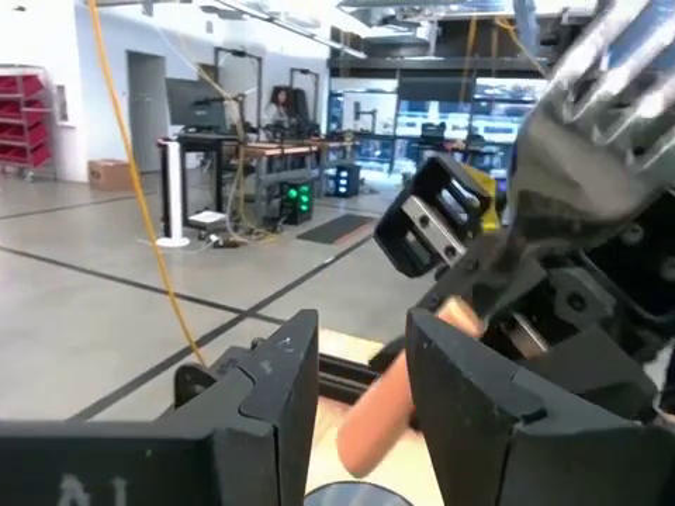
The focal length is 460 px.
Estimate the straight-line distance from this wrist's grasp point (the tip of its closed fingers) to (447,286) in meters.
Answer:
0.096

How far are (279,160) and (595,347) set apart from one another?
540.1 cm

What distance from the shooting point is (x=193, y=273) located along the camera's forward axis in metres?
3.588

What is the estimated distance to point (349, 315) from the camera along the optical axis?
9.959ft

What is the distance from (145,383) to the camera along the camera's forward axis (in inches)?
83.92

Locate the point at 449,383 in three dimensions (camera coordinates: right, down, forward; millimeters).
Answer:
(19, 22, 78)

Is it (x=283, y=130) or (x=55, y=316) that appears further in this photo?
(x=283, y=130)

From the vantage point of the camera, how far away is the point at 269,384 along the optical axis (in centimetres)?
6.8

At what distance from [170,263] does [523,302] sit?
3879mm

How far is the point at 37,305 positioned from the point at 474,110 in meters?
5.322

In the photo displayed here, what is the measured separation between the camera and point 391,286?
11.791ft

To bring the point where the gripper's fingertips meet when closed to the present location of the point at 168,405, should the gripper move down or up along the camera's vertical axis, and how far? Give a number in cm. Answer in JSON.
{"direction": "down", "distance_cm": 66.3}

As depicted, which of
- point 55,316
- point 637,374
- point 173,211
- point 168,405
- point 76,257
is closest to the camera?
point 637,374

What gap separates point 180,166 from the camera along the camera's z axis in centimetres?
425.3

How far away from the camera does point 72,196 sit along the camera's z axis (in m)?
5.731

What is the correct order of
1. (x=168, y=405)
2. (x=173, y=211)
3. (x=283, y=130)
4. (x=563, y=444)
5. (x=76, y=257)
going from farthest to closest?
(x=283, y=130), (x=173, y=211), (x=76, y=257), (x=168, y=405), (x=563, y=444)

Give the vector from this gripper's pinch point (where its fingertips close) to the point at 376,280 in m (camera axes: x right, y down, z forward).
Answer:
(0.303, 0.203, 3.607)

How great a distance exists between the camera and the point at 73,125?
6.108 metres

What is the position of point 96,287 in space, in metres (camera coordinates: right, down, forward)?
(-1.731, 0.247, 3.179)

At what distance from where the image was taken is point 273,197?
17.514 ft

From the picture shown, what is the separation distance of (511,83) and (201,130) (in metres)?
3.904

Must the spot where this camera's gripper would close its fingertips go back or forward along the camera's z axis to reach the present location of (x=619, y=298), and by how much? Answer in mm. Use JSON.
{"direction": "forward", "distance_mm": 69}

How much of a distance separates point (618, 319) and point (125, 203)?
616.9 centimetres

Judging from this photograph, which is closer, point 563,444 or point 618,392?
point 563,444

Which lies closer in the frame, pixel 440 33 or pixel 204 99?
pixel 204 99

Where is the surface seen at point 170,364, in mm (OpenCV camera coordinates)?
(-862, 577, 2306)

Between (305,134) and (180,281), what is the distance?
3071 millimetres
